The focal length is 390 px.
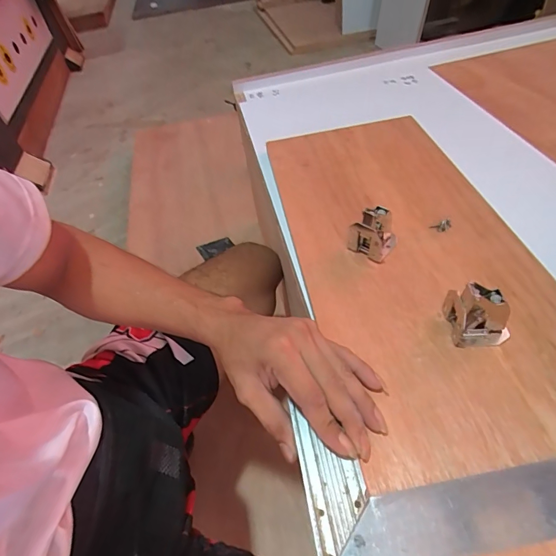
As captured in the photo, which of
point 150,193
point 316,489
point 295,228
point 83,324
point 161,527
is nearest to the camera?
point 316,489

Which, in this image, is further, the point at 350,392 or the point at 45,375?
the point at 45,375

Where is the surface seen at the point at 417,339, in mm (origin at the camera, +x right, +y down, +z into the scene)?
(129, 57, 360)

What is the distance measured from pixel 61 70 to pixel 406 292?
2.669 meters

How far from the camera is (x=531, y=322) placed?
36.3 cm

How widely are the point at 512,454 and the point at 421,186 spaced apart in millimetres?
338

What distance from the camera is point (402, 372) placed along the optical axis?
34.1 cm

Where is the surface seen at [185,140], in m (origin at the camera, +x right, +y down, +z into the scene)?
(-0.355, -0.529, 1.496)

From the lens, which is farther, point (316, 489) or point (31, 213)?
point (31, 213)

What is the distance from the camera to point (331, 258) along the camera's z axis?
444 millimetres

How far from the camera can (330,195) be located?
1.695 ft

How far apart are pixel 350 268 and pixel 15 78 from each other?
5.984ft

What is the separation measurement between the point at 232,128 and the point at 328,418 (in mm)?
1252

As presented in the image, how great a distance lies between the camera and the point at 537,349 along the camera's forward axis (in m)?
0.347

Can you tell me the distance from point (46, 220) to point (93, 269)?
2.62 inches

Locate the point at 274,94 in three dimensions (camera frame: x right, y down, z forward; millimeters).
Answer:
(-7, -392, 833)

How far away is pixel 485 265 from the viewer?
0.412 metres

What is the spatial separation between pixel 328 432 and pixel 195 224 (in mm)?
940

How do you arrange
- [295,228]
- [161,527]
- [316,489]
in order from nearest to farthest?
[316,489], [161,527], [295,228]

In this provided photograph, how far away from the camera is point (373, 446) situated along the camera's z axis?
0.996ft

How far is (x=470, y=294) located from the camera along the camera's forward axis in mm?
327

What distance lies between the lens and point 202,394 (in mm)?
536
